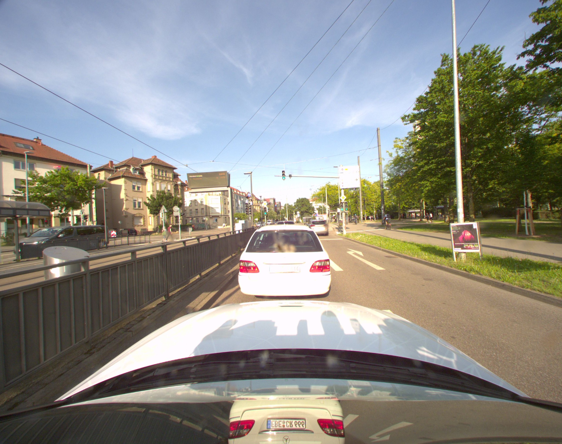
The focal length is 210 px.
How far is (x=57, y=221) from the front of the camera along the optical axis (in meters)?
33.3

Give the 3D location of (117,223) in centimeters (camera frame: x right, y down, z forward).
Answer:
(-3572, 59, 4492)

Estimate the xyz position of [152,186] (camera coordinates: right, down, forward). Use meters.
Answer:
(-29.79, -7.48, 47.32)

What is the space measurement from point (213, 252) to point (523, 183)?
594 inches

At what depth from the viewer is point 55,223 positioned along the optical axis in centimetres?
3305

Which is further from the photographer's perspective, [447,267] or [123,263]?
[447,267]

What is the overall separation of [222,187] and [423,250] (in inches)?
341

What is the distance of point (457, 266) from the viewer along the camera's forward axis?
6.05m

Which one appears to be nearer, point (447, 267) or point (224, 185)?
point (447, 267)

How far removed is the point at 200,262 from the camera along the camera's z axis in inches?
202

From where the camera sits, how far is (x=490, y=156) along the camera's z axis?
1343cm

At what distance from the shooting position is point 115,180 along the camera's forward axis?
44909 millimetres

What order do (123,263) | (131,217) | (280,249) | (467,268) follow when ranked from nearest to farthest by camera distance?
(123,263)
(280,249)
(467,268)
(131,217)

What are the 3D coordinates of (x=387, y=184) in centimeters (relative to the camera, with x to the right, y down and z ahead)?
(1128, -390, 2308)

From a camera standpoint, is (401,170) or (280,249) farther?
(401,170)

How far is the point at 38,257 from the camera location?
1170 cm

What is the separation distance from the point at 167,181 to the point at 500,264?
57.4 metres

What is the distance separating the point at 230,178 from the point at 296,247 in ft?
20.7

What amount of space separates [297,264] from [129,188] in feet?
175

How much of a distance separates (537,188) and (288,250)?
1699 centimetres

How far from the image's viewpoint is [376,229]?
23.5 metres

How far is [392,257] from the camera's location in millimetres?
8428

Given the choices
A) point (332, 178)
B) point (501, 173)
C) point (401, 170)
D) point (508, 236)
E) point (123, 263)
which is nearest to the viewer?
point (123, 263)
